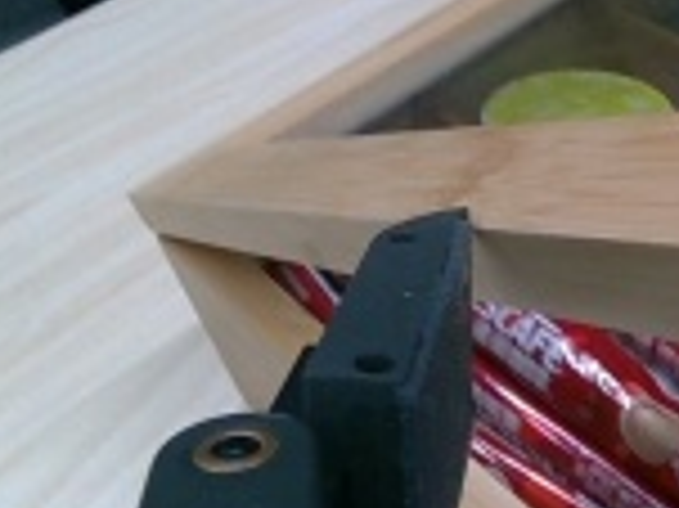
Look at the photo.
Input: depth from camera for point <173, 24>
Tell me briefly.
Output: The depth of point <173, 24> is 0.494 m.
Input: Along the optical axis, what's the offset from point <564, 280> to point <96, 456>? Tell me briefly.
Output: Measured from the camera, point <96, 456> sits behind point <564, 280> by 0.215 m.
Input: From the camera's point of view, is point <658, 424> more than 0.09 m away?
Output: yep
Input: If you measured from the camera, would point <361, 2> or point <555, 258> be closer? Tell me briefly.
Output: For point <361, 2> versus point <555, 258>, closer to the camera is point <555, 258>.
